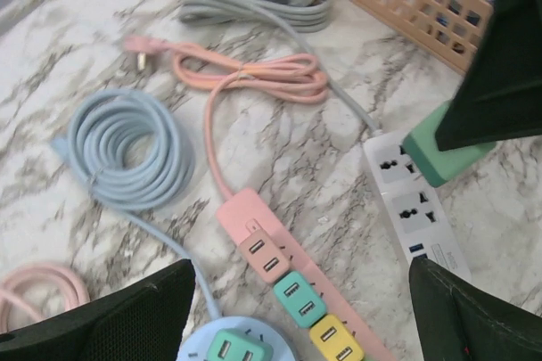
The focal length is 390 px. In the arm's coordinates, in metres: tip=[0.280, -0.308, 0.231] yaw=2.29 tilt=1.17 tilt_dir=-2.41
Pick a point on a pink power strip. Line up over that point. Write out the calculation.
Pink power strip: at (245, 214)
Where the gripper would land: (312, 299)
Error right in the image ≈ -0.062 m
Error up in the image ≈ 0.081 m
Image right, in the arm's axes = (cos(yaw), sin(yaw)) = (cos(2.29), sin(2.29)) = (-0.659, 0.752)
Image up, in the arm's axes = (-sin(yaw), cos(yaw)) = (-0.752, -0.659)
Move = error right × image right + error up × image up = -0.062 × (-0.659, 0.752) + 0.081 × (-0.752, -0.659) = (-0.020, -0.100) m
Goal = tip + move = (0.280, -0.308) + (-0.020, -0.100) = (0.260, -0.408) m
Length of the move = √((-0.020)² + (-0.100)²) = 0.102 m
Lined up already (within 0.02 m)? 0.102 ≥ 0.02, so no
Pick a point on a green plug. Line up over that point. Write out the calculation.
Green plug: at (240, 352)
Where the gripper would land: (312, 299)
Error right in the image ≈ -0.051 m
Error up in the image ≈ -0.037 m
Image right, in the arm's axes = (cos(yaw), sin(yaw)) = (cos(2.29), sin(2.29)) = (-0.659, 0.752)
Image up, in the arm's axes = (-sin(yaw), cos(yaw)) = (-0.752, -0.659)
Move = error right × image right + error up × image up = -0.051 × (-0.659, 0.752) + (-0.037) × (-0.752, -0.659) = (0.061, -0.014) m
Goal = tip + move = (0.280, -0.308) + (0.061, -0.014) = (0.341, -0.322) m
Length of the move = √(0.061² + (-0.014)²) = 0.063 m
Lined up already (within 0.02 m)? 0.063 ≥ 0.02, so no
